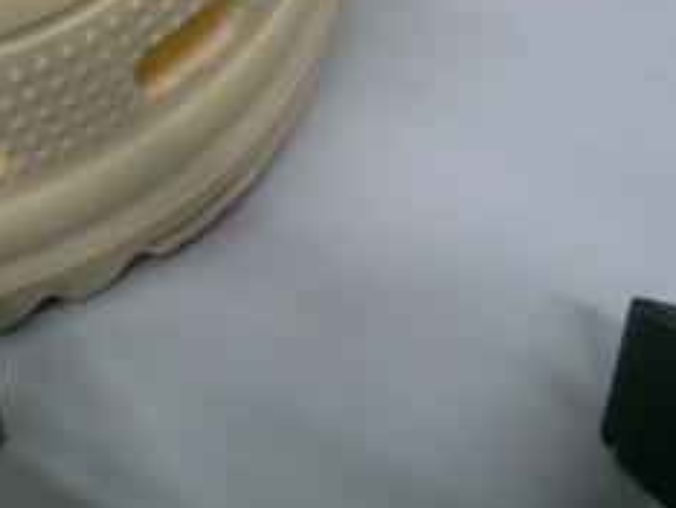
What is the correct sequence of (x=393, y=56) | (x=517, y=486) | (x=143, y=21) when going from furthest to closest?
(x=393, y=56) > (x=517, y=486) > (x=143, y=21)

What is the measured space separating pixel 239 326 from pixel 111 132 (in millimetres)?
40

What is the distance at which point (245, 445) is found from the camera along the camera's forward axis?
97 mm

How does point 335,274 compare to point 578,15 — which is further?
point 578,15

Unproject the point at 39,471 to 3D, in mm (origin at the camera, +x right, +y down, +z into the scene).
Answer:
(-46, 34, 91)

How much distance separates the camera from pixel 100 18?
0.233 ft

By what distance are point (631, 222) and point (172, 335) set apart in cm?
8.6

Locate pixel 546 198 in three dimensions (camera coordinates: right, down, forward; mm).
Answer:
(38, -10, 125)

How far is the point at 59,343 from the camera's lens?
10.0cm

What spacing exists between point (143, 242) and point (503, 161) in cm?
7.1

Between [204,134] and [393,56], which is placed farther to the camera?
[393,56]

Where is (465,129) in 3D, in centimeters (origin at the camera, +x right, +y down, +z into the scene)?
(2.4, -2.5, 13.0)

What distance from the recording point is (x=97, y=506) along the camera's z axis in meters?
0.090

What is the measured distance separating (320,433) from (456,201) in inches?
1.99

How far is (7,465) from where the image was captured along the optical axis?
0.296 ft

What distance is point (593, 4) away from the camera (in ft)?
0.494

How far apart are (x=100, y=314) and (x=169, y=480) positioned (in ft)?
0.099

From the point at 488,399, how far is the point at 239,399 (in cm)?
4.0

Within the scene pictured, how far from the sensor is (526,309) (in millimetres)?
114

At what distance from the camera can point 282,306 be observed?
109 millimetres

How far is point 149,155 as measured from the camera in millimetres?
86

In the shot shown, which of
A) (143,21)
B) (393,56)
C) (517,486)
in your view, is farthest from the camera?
(393,56)
